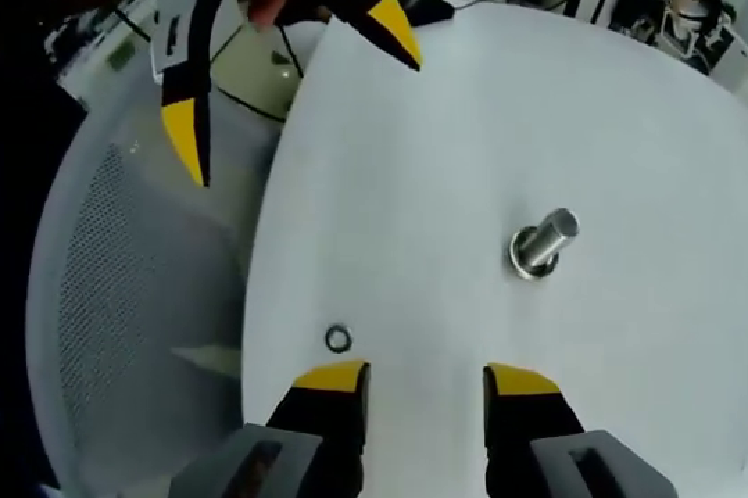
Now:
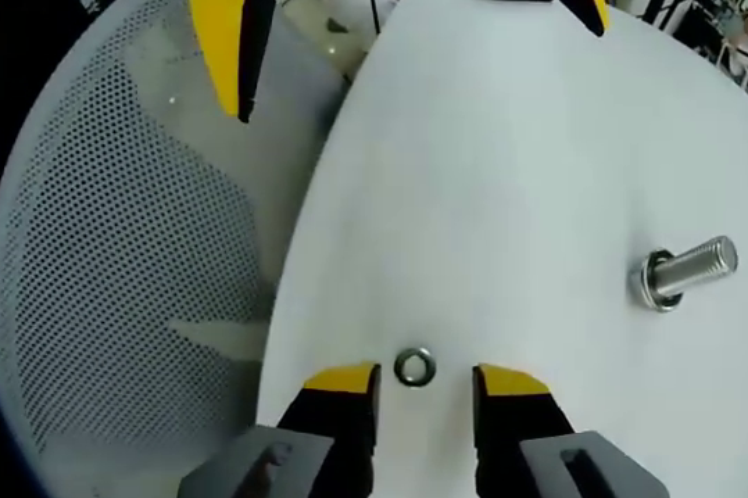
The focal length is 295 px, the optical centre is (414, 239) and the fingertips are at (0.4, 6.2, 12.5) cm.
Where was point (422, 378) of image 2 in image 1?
[342, 347]
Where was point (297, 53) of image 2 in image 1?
[234, 121]
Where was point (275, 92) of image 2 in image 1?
[223, 150]
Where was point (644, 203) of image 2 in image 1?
[521, 187]
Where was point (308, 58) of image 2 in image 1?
[244, 122]
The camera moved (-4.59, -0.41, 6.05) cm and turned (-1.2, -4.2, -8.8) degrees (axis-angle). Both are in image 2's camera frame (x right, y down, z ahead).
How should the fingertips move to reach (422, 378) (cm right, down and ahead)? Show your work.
Same point in image 1: (342, 347)
Lens distortion: too large to triangulate
Estimated depth: about 12.4 cm
Right of the camera: about 0.3 cm
Down from the camera: about 6.3 cm
Offset = (right, down, depth) - fingertips = (0.3, 6.3, 12.4) - (0.4, 6.2, 12.5) = (-0.1, 0.1, -0.1) cm
Would closing now pinch that exact spot? yes
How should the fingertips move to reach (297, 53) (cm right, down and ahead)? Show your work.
Same point in image 1: (234, 121)
Lens distortion: too large to triangulate
Estimated depth: about 15.4 cm
Right of the camera: about -7.7 cm
Down from the camera: about -12.2 cm
Offset = (right, down, depth) - fingertips = (-7.7, -12.2, 15.4) - (0.4, 6.2, 12.5) = (-8.1, -18.4, 2.9) cm
Would closing now pinch that exact spot? no
